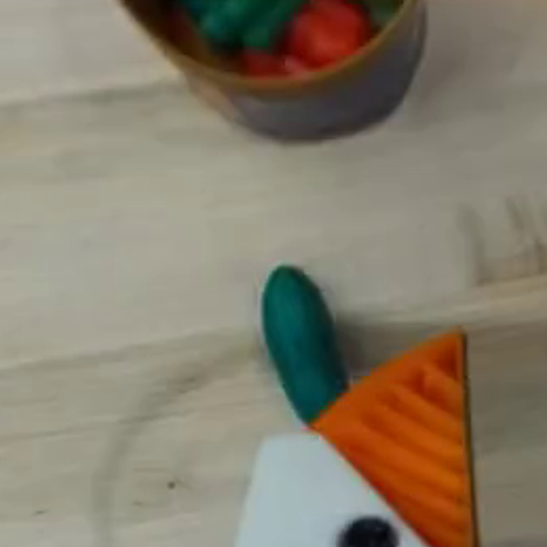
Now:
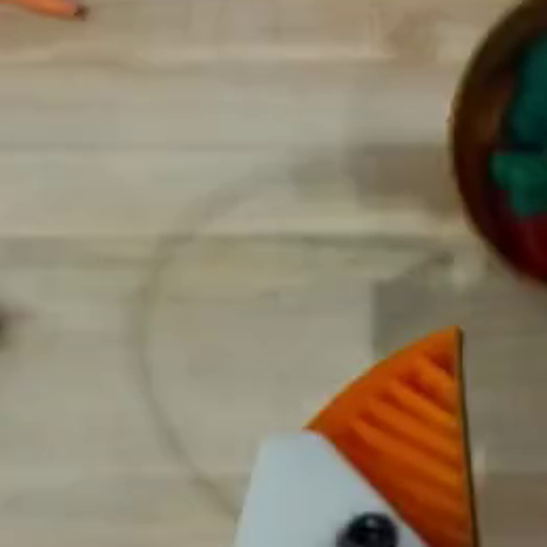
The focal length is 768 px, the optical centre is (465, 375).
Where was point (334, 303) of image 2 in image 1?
[142, 169]
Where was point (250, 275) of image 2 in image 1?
[50, 156]
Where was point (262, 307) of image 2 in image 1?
[67, 185]
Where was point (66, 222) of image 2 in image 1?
out of view
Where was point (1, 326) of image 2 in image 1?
out of view
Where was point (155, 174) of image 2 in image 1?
out of view
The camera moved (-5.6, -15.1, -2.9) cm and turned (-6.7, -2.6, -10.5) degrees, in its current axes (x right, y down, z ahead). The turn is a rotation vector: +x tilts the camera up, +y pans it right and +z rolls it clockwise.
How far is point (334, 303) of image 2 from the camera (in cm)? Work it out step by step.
Match in image 1: (142, 169)
Lens distortion: small
Corrected for the turn = (142, 169) rotated by (6.7, 2.6, 10.5) degrees = (221, 19)
Disparity in y = 19 - 303 = -284 px
Pixels from centre = 19 - 375 = -356 px
Depth = (focal length * move down - pixels from centre * move ahead) / disparity = (768 * (-15.1) - (-356) * (-2.9)) / (-284) = (-11596.8 - 1032.4) / (-284) = -12629.2 / (-284) = 44.5 cm
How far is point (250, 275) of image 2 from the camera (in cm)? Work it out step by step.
Match in image 1: (50, 156)
Lens distortion: small
Corrected for the turn = (50, 156) rotated by (6.7, 2.6, 10.5) degrees = (132, -10)
Disparity in y = -10 - 275 = -285 px
Pixels from centre = -10 - 375 = -385 px
Depth = (focal length * move down - pixels from centre * move ahead) / disparity = (768 * (-15.1) - (-385) * (-2.9)) / (-285) = (-11596.8 - 1116.5) / (-285) = -12713.3 / (-285) = 44.6 cm
